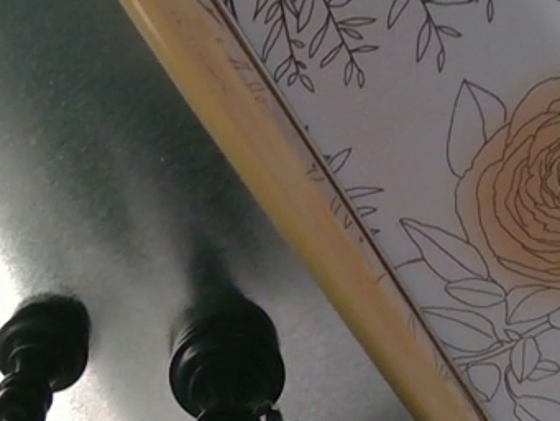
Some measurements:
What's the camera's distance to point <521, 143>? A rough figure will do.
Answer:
122 millimetres.
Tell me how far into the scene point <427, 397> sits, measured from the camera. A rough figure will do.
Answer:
68 millimetres.
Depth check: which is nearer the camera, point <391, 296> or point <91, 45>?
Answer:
Point <91, 45>.
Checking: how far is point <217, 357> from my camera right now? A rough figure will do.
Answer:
118 millimetres.
